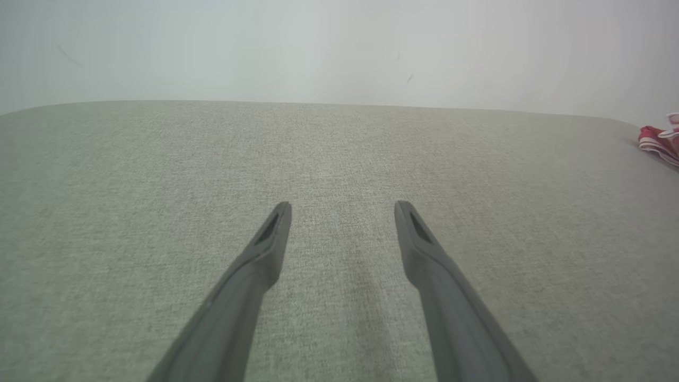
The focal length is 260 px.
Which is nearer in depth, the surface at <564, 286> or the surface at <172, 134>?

The surface at <564, 286>.

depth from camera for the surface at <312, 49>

43.9 cm.

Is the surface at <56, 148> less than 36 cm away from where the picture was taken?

Yep.

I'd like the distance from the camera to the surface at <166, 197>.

16.7 cm.

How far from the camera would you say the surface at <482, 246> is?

16.3 cm.

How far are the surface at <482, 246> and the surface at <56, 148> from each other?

34.3 cm.

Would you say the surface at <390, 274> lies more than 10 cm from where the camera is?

Yep.

